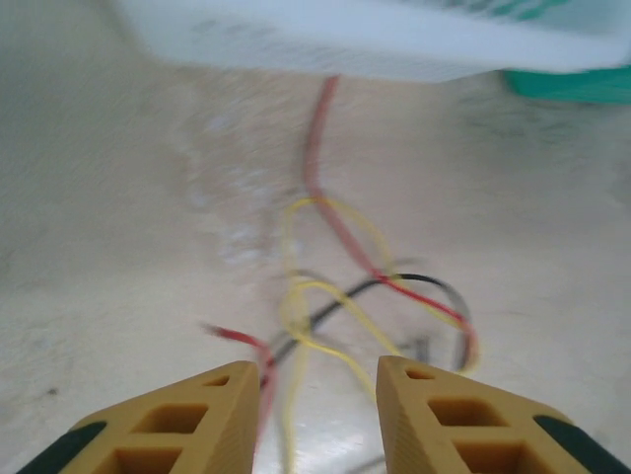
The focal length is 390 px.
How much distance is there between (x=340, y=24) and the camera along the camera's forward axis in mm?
110

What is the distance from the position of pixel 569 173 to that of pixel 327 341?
26.5cm

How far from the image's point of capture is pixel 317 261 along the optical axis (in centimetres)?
21.4

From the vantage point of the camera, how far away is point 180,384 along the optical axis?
78 millimetres

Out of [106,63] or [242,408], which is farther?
[106,63]

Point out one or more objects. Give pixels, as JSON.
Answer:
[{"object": "yellow wire", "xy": [357, 215]}]

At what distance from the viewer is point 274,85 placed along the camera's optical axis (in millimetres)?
214

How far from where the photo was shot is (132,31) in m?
0.184

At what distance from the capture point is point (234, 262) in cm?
19.4

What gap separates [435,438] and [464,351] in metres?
0.217

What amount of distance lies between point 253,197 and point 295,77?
0.248 ft

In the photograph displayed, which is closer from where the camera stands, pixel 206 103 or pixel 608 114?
pixel 206 103

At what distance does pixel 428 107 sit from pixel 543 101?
0.131 meters

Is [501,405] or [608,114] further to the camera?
[608,114]

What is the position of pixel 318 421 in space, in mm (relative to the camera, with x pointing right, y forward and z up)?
(4, 205, -100)

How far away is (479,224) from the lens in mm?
272

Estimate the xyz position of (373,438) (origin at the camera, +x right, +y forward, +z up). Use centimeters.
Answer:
(3.5, 21.7, -11.6)

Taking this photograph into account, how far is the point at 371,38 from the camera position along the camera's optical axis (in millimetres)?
115
